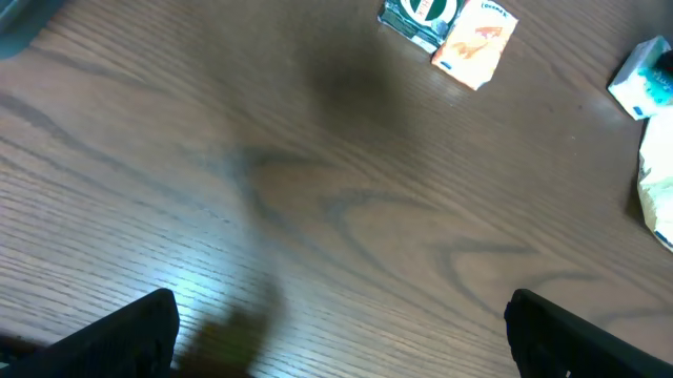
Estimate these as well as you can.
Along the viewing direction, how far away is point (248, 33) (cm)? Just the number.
27.7
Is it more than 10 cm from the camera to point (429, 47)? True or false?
true
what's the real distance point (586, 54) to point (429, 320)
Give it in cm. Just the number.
33.3
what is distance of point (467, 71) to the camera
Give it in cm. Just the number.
30.6
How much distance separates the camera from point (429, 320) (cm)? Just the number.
30.2
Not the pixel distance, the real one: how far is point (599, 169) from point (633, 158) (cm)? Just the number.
5.2
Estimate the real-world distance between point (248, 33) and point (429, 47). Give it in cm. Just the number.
16.0
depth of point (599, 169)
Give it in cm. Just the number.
36.4
